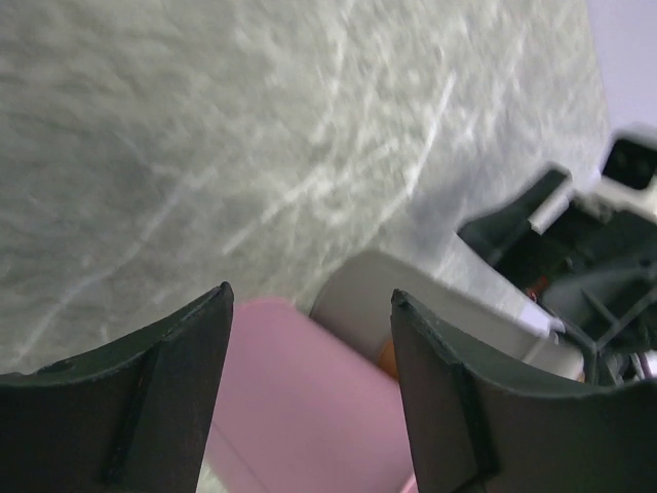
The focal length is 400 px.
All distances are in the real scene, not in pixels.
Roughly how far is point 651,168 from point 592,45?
29.3 centimetres

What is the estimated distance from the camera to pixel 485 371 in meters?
0.07

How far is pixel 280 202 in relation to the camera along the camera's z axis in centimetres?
23.9

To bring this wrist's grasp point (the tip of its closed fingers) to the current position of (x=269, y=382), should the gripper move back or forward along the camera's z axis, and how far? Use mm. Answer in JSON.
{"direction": "forward", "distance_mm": 53}

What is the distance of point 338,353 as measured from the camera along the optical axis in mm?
228

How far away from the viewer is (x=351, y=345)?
26.8cm

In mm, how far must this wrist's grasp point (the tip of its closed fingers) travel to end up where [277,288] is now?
121

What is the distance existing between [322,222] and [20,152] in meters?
0.17

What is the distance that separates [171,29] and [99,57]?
31 millimetres

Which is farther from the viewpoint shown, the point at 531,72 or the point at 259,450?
the point at 531,72

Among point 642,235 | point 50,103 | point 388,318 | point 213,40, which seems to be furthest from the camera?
point 642,235

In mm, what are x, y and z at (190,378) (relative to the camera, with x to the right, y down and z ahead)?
(-36, 34, 106)

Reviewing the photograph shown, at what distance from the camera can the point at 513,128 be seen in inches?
17.06

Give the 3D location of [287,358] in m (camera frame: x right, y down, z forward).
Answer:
(-0.021, 0.059, 0.215)

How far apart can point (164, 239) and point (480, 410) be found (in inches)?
6.71

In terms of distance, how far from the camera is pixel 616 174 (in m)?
0.33

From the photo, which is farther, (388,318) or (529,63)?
(529,63)

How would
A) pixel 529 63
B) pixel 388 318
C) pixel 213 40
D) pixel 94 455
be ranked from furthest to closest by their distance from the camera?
pixel 529 63, pixel 388 318, pixel 213 40, pixel 94 455

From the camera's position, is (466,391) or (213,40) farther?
(213,40)

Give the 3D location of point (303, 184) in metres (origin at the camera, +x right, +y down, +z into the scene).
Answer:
(-0.015, -0.039, 0.246)

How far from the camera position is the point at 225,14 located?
172mm

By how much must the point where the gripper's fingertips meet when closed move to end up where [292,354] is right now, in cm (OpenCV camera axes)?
(-1.3, 4.0, 6.9)

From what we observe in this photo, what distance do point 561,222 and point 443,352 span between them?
1.016 ft

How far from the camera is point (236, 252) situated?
0.23 m

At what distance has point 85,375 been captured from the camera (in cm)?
6.8

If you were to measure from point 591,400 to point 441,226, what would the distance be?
37.7 centimetres

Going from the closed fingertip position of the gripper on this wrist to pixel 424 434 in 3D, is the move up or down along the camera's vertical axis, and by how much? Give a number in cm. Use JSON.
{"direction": "down", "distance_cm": 2.8}
